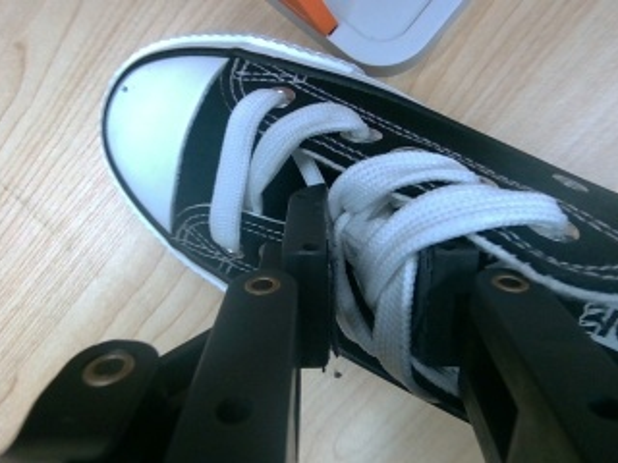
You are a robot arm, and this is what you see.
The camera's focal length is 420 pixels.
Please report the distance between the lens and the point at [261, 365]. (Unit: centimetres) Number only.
6.0
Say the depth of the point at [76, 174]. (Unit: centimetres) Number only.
19.1
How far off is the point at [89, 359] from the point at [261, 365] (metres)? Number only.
0.027
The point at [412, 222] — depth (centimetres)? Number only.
9.0
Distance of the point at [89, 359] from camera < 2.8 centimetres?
no
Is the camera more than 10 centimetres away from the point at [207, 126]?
yes
